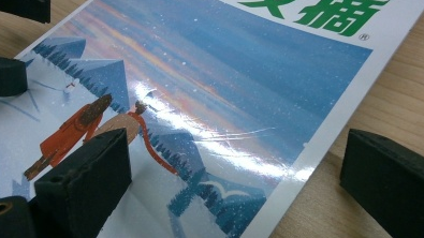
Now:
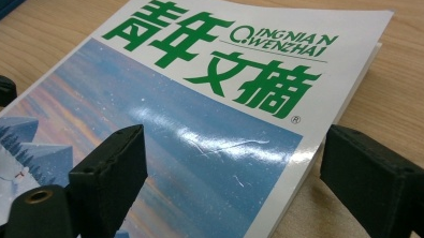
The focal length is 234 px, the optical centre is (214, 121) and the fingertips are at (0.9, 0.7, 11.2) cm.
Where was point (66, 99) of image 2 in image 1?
[112, 20]
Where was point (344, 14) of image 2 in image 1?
out of view
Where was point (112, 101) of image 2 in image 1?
[162, 21]
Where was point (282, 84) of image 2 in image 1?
[347, 8]
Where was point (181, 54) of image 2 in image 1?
out of view
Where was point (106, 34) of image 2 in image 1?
out of view
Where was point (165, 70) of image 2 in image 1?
out of view
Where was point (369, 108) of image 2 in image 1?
out of view
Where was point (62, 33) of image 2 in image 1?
out of view
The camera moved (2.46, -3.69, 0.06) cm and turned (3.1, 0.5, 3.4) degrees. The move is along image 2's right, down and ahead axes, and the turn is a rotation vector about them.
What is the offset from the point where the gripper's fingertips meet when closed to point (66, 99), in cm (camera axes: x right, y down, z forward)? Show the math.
Same point in image 1: (112, 20)
Lens distortion: small
Corrected for the turn = (112, 20) rotated by (-3.1, -0.5, -3.4) degrees = (106, 40)
Parallax in y = 40 - 99 = -59 px
Pixels from centre = 40 - 121 = -81 px
Depth = (focal length × move down - pixels from centre × move ahead) / parallax = (234 × (-3.69) - (-81) × 0.06) / (-59) = (-863.46 - (-4.86)) / (-59) = -858.6 / (-59) = 14.6 cm
Right of the camera = (x - centre x) × depth / focal length = (66 - 214) × 14.6 / 234 = -9.2 cm
Down from the camera = (y - centre y) × depth / focal length = (99 - 121) × 14.6 / 234 = -1.4 cm
Offset = (right, down, depth) - fingertips = (-9.2, -1.4, 14.6) - (0.9, 0.7, 11.2) = (-10.1, -2.1, 3.4) cm
If I closed now, would that point be between the fingertips? no
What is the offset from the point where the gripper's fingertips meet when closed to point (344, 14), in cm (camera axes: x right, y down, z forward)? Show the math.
Same point in image 1: out of view, so can't triangulate
Estimated depth ≈ 13.8 cm
Right of the camera = (x - centre x) × depth / focal length = (344 - 214) × 13.8 / 234 = 7.7 cm
Down from the camera = (y - centre y) × depth / focal length = (14 - 121) × 13.8 / 234 = -6.3 cm
Offset = (right, down, depth) - fingertips = (7.7, -6.3, 13.8) - (0.9, 0.7, 11.2) = (6.8, -7.0, 2.6) cm
If I closed now, would that point be between the fingertips? no
